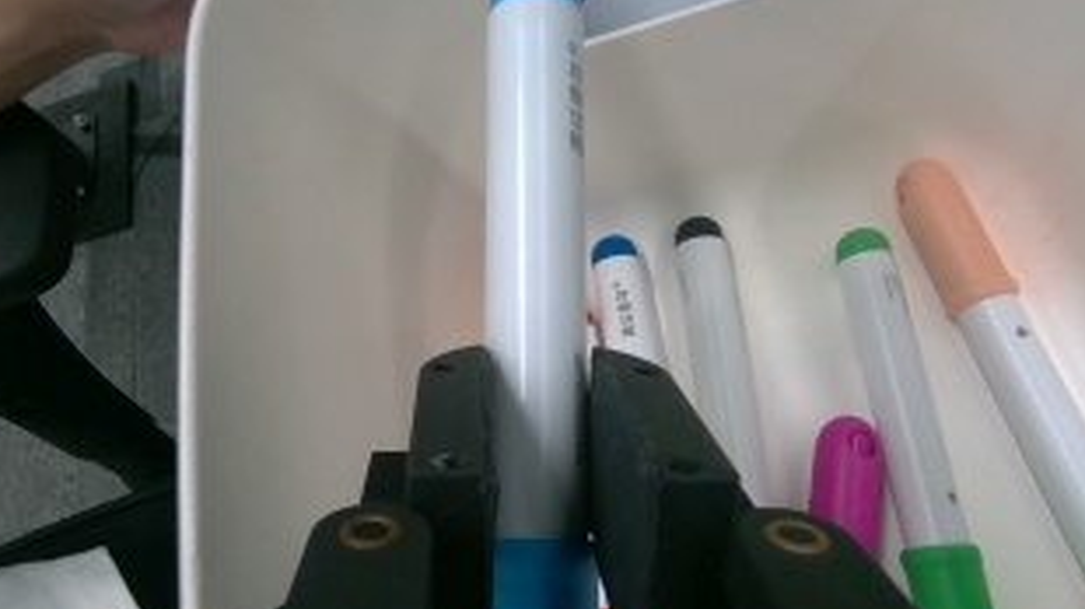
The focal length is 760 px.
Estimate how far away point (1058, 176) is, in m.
0.191
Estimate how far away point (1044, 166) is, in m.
0.193
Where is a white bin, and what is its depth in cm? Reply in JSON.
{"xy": [995, 50], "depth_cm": 18.1}
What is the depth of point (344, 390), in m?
0.142
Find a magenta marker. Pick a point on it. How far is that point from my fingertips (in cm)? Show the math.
Where the fingertips would meet: pixel (522, 398), depth ≈ 11.2 cm
Magenta marker: pixel (845, 502), depth ≈ 18.8 cm
Ahead = object depth - fingertip depth = 18.8 - 11.2 = 7.6 cm
Right of the fingertips ≈ 8.6 cm
Down from the fingertips ≈ 3.0 cm
Straight-line distance = sqrt(ahead^2 + right^2 + down^2) = sqrt(7.6^2 + 8.6^2 + 3.0^2) = 11.9 cm
